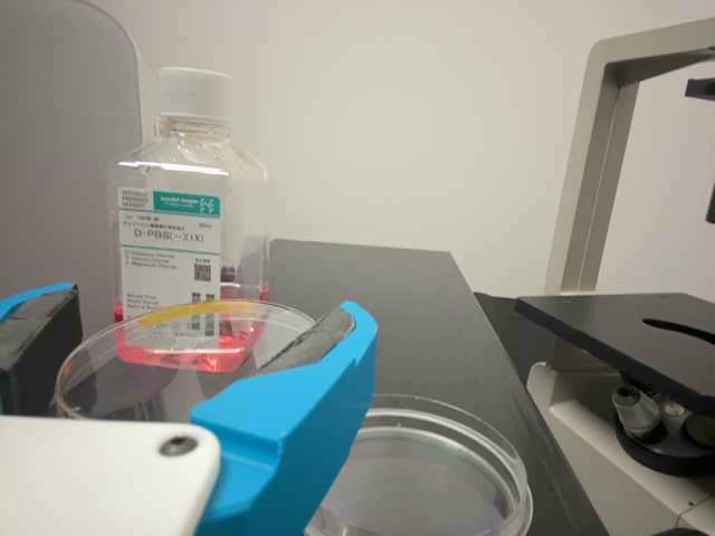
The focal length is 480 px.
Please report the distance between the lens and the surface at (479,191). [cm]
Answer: 108.3 cm.
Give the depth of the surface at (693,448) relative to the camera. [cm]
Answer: 32.0 cm.
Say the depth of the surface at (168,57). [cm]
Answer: 106.3 cm.
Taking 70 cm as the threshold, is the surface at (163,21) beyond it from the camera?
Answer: Yes.
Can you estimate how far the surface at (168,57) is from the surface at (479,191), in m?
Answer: 0.739 m.
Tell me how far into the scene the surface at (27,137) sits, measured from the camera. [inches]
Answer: 12.9 in.
